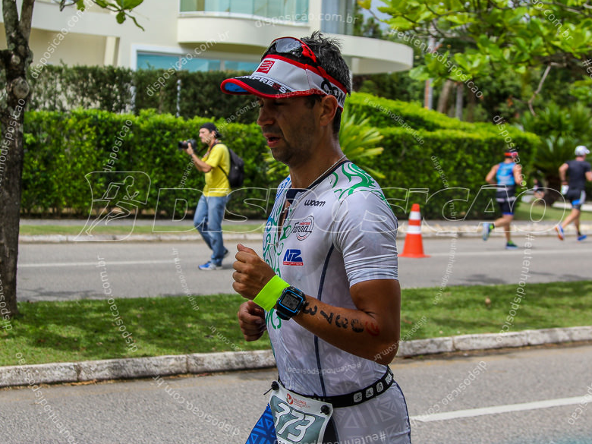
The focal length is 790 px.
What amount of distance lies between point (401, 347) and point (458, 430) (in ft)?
6.04

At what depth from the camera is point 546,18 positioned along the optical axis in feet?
28.5

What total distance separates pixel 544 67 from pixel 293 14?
42.9 ft

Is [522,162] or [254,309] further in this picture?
[522,162]

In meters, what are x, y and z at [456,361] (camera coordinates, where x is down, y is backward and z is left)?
(1.25, -7.00, -1.44)

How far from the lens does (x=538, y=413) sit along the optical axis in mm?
5566

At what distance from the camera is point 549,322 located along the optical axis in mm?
8294

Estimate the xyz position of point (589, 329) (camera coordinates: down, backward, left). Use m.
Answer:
(1.10, -8.00, -3.02)

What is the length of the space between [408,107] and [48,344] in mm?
17575

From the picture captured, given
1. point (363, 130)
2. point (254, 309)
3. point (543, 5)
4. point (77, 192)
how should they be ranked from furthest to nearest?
point (77, 192) → point (363, 130) → point (543, 5) → point (254, 309)

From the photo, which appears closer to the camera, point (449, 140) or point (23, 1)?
point (23, 1)

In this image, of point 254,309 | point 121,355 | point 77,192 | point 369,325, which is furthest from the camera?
point 77,192

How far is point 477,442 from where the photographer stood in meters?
4.93

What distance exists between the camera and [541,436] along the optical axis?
5057 mm

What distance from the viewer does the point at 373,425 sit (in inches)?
91.2

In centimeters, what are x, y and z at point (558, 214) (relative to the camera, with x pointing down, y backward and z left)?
(-23, -2397, -805)

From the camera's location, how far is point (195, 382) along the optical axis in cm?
610

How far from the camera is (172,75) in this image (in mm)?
18539

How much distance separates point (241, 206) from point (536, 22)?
24.8 ft

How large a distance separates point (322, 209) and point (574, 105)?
32080 mm

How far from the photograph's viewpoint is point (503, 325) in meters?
8.03

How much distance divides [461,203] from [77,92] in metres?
8.92

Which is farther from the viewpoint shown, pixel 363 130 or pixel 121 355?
pixel 363 130
